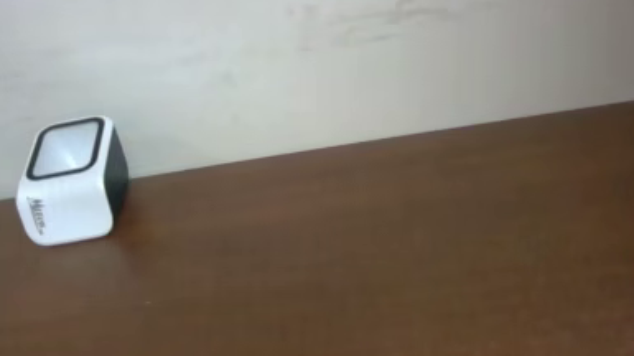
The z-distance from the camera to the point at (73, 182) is 0.494 meters.
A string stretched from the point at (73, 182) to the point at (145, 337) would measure 0.196 meters.
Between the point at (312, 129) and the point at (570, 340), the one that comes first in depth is the point at (570, 340).
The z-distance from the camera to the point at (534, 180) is 0.492 meters.
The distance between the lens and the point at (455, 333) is 0.335 meters.
